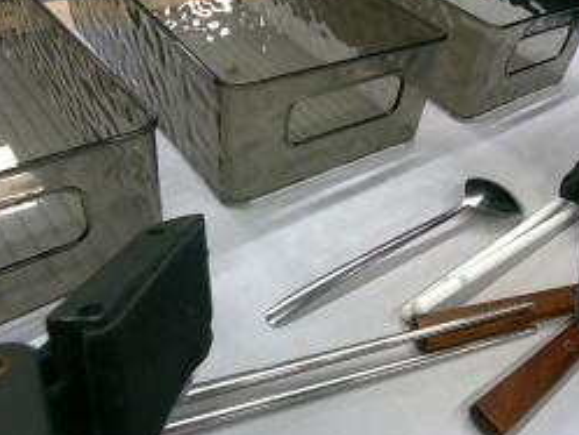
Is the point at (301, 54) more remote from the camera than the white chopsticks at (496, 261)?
yes

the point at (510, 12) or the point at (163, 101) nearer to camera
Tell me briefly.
It looks like the point at (163, 101) is nearer.

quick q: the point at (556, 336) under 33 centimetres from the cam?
yes

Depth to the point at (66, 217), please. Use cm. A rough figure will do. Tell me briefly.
27 centimetres, roughly.

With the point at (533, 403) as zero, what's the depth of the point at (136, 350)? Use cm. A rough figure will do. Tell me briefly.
Roughly -13 centimetres.

